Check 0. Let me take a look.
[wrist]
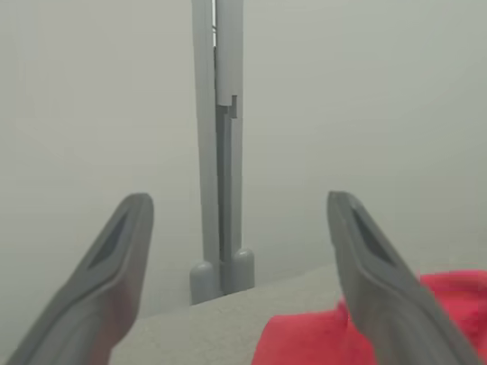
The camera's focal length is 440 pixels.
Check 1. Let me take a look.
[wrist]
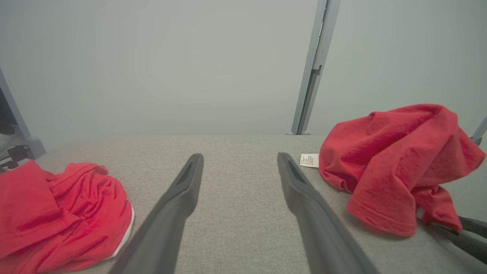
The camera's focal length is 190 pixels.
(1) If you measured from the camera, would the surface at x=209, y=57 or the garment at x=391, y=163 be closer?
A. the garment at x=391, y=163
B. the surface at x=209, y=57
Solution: A
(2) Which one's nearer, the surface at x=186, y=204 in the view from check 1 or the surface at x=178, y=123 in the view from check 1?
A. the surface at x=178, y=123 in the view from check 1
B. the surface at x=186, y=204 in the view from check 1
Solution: B
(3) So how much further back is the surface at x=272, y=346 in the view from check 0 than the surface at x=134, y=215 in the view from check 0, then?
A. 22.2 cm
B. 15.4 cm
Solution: B
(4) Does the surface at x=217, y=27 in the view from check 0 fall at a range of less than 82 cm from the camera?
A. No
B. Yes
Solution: B
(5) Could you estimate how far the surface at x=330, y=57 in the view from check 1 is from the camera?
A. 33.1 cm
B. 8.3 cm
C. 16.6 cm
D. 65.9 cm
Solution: D
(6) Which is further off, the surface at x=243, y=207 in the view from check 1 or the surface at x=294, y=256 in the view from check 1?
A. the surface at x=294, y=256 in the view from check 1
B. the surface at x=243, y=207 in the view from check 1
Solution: B
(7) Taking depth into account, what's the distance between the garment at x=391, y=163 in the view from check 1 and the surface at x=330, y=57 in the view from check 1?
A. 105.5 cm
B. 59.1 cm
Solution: B
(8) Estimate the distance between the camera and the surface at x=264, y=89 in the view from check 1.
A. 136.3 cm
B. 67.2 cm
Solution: B
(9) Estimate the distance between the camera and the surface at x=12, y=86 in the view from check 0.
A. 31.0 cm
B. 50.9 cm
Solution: B
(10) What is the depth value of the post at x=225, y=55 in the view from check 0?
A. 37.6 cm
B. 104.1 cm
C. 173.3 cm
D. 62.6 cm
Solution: D
